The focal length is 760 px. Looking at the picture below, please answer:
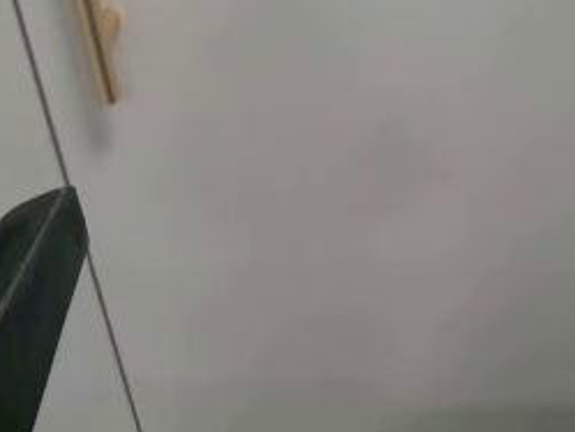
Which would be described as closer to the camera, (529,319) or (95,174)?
(95,174)

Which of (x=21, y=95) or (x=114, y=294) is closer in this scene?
(x=21, y=95)

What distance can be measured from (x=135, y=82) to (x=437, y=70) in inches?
4.90

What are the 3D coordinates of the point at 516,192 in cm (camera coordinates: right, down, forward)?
(10.9, -1.1, 35.3)

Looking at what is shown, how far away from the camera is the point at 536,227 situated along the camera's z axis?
14.53 inches

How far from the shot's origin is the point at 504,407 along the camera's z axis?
484mm

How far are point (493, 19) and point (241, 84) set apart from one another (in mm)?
104

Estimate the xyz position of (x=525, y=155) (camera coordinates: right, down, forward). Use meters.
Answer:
(0.108, -0.027, 0.338)

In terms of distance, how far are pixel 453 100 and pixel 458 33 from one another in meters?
0.032

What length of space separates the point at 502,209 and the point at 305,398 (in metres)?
0.190

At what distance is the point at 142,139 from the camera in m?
0.334

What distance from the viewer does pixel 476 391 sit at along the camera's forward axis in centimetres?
47.1

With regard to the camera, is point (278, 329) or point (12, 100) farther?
point (278, 329)

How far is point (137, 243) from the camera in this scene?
0.380m

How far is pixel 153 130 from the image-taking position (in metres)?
0.330

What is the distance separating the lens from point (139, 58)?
305mm

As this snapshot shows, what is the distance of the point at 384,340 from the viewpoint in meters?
0.433

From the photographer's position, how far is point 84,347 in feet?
1.448

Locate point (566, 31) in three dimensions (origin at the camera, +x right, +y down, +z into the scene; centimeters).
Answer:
(11.0, -7.3, 29.3)

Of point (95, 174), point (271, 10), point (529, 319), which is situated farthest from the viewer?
point (529, 319)

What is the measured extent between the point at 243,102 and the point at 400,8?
7.6 centimetres

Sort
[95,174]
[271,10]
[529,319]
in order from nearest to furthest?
1. [271,10]
2. [95,174]
3. [529,319]

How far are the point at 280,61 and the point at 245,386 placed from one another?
0.237 m
